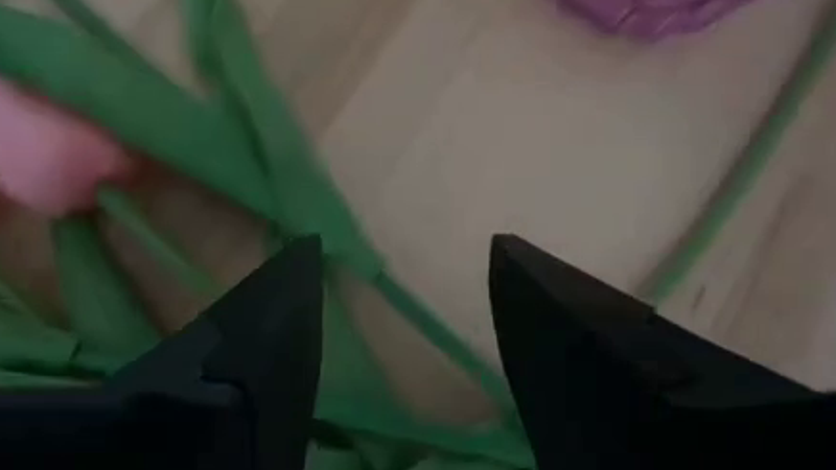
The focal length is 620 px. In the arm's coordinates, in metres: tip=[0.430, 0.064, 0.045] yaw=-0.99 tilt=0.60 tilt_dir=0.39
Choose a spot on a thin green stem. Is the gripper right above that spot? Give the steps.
Thin green stem: pixel (390, 296)
Where the gripper would land: (377, 279)
Error right in the picture ≈ 0.003 m
Error up in the picture ≈ -0.004 m
Picture right, in the arm's axes = (cos(yaw), sin(yaw)) = (cos(-0.99), sin(-0.99)) = (0.549, -0.836)
Picture up, in the arm's axes = (-sin(yaw), cos(yaw)) = (0.836, 0.549)
Move = error right × picture right + error up × picture up = 0.003 × (0.549, -0.836) + (-0.004) × (0.836, 0.549) = (-0.002, -0.005) m
New position = tip + move = (0.430, 0.064) + (-0.002, -0.005) = (0.428, 0.059) m
Distance to move = √((-0.002)² + (-0.005)²) = 0.005 m
Lined up (within 0.02 m)? 0.005 < 0.02, so yes
